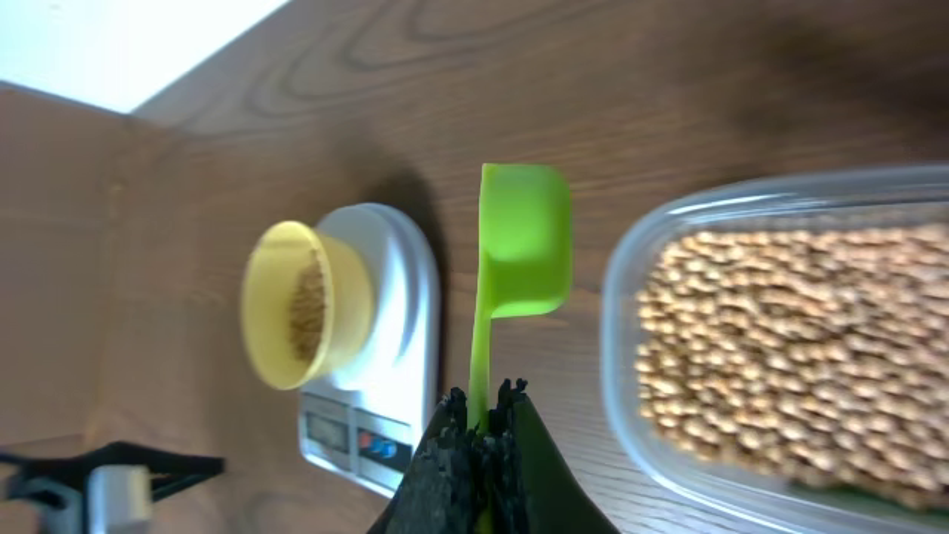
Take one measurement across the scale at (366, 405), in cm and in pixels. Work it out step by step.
Actual size: about 21.7 cm
Edges: (360, 483), (386, 207)
Size in the image = sqrt((386 - 360)^2 + (483 - 207)^2) = 277 px
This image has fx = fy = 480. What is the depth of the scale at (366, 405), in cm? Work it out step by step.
Depth = focal length * actual size / size in the image = 480 * 21.7 / 277 = 37.6 cm
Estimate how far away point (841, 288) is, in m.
0.178
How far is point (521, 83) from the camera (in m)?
0.329
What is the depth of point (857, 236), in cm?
17.6
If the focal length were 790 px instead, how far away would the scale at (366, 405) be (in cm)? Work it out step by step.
Depth = focal length * actual size / size in the image = 790 * 21.7 / 277 = 61.9 cm
